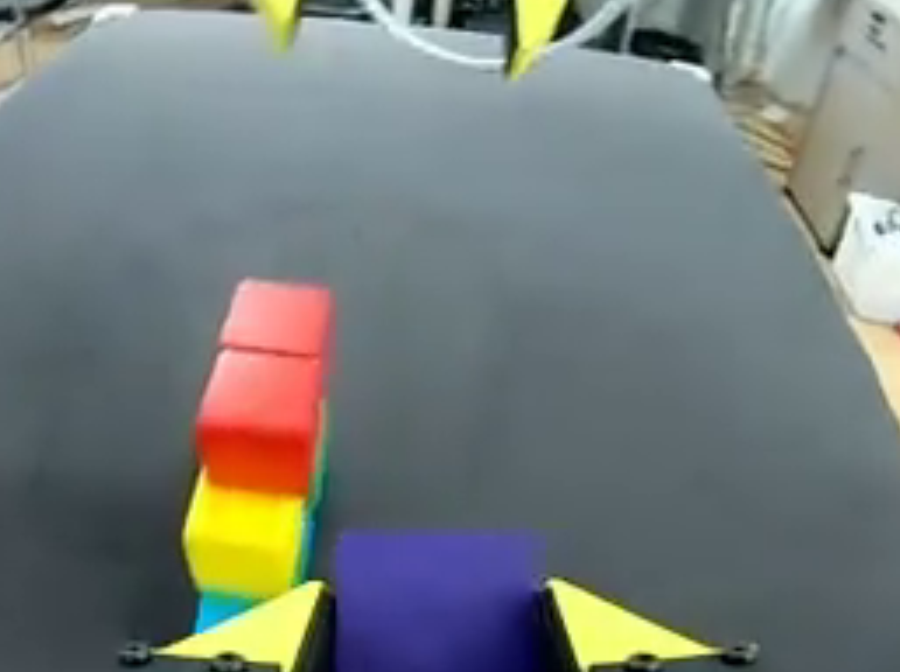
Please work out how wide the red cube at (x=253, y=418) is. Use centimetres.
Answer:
3.2
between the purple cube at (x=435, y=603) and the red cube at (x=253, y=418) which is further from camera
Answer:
red cube
